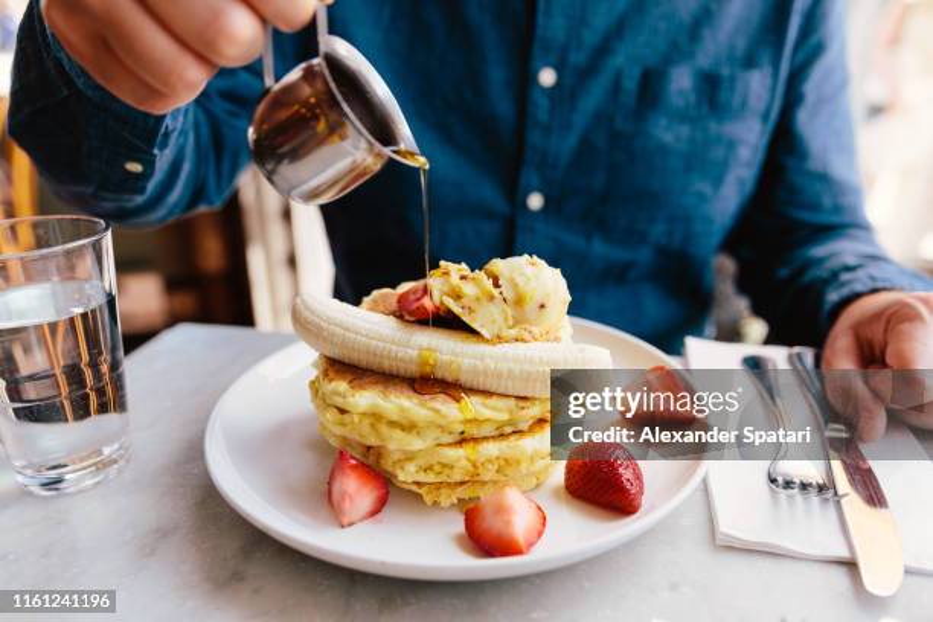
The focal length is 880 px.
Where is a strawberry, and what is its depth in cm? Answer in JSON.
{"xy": [505, 522], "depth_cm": 41.9}
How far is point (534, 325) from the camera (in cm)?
50.5
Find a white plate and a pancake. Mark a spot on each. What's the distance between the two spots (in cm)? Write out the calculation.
White plate: pixel (406, 531), depth ~ 44.7 cm
Pancake: pixel (413, 409), depth ~ 46.1 cm
Difference in the image plane ~ 6.1 cm
Depth difference = 46.1 - 44.7 = 1.4 cm
Distance = sqrt(difference in the image plane**2 + depth difference**2) = sqrt(6.1**2 + 1.4**2) = 6.3 cm
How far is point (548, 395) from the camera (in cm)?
48.0
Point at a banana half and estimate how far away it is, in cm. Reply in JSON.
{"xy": [435, 351], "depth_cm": 48.1}
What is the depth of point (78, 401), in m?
0.497
